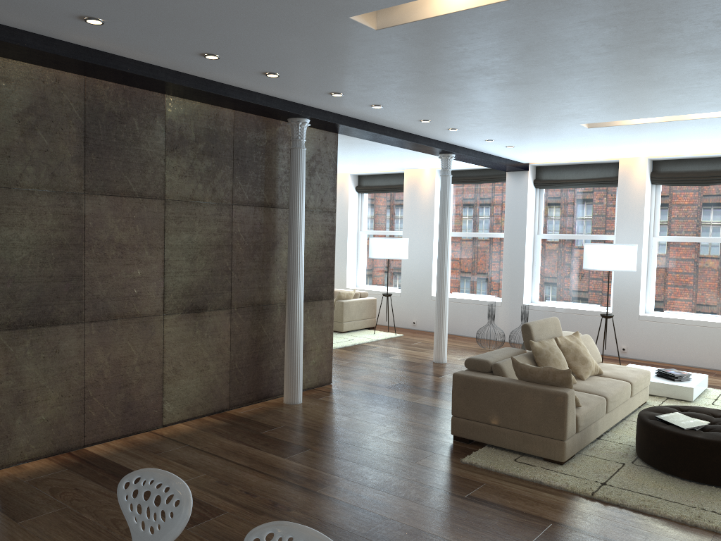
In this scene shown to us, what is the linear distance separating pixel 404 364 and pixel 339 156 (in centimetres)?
350

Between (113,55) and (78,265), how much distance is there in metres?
1.60

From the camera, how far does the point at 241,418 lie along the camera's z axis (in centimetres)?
584

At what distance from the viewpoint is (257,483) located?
4.34 metres

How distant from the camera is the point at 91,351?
16.3ft

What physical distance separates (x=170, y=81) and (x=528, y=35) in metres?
2.73

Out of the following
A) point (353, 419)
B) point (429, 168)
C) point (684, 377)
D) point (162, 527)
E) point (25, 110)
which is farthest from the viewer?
point (429, 168)

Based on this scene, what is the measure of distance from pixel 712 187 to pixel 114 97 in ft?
26.7

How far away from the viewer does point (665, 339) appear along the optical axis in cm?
913

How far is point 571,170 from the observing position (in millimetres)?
10188

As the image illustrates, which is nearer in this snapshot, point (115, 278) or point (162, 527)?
point (162, 527)

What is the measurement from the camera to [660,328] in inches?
361

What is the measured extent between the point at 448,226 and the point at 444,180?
63cm

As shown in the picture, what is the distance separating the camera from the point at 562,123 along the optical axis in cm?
669

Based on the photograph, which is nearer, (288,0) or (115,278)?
(288,0)

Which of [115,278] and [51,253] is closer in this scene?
[51,253]

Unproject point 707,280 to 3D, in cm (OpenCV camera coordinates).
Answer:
(503, 14, 906)

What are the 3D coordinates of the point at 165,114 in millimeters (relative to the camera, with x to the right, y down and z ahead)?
(-1673, -1340, 5365)

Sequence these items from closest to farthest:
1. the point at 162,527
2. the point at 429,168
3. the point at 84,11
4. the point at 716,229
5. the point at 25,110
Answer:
the point at 162,527 < the point at 84,11 < the point at 25,110 < the point at 716,229 < the point at 429,168

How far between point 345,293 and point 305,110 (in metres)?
5.42

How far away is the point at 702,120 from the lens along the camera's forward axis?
634 centimetres

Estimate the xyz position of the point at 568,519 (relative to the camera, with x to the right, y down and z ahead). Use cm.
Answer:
(130, 156, 390)

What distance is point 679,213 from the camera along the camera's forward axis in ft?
30.5
